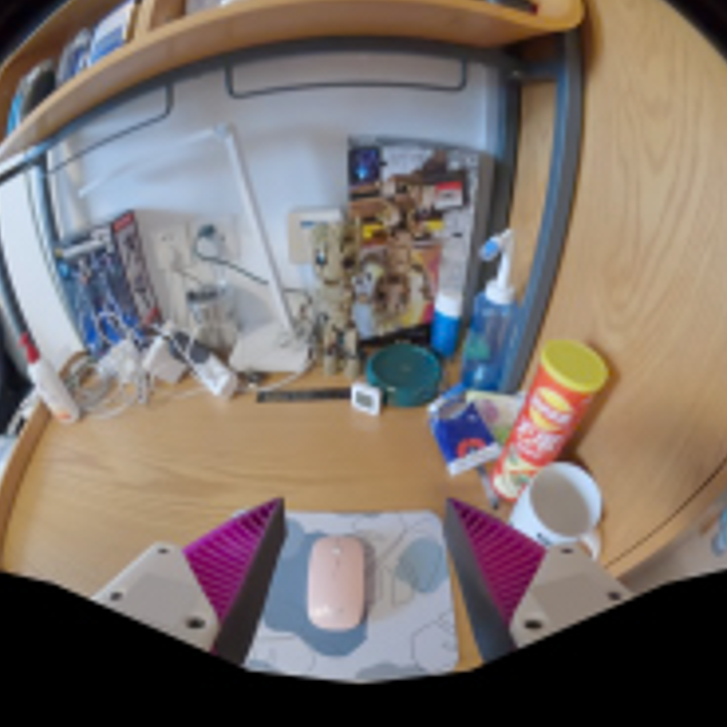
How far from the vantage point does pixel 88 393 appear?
54.2 cm

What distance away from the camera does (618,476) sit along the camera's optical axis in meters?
0.277

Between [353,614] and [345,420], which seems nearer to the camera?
[353,614]

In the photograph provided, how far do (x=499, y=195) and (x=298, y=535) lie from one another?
1.885ft

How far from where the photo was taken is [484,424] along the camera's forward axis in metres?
0.463

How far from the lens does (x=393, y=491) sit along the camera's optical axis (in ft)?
1.378

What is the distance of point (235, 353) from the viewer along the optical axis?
1.970ft

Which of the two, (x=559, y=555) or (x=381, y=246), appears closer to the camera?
(x=559, y=555)

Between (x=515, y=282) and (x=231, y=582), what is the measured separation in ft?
1.795

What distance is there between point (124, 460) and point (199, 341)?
10.16 inches

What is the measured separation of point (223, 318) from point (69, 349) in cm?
50.5

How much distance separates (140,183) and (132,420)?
0.436m

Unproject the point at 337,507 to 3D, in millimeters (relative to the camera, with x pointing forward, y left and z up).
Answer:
(403, 32, -179)

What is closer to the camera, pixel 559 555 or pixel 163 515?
pixel 559 555

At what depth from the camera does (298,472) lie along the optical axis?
442mm

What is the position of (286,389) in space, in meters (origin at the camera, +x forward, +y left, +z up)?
(0.563, 0.127, -0.042)

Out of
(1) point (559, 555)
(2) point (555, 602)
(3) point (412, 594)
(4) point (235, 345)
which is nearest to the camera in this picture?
(2) point (555, 602)

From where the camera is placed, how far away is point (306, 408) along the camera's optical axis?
53.2 cm

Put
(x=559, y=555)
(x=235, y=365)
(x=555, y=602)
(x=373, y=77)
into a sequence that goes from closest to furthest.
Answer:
(x=555, y=602) < (x=559, y=555) < (x=373, y=77) < (x=235, y=365)

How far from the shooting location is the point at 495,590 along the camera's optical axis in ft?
0.259

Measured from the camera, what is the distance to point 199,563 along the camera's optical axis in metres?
0.089

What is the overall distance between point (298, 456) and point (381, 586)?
213mm

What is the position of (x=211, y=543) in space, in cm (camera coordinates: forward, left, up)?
(10.3, 5.5, -6.4)
